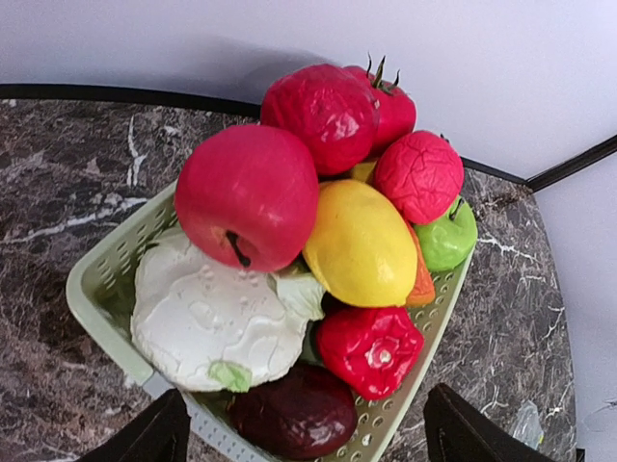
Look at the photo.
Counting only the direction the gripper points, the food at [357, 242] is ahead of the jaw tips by 0.096 m.
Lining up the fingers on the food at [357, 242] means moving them 0.027 m right and 0.011 m up.
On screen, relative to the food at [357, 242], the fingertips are lower.
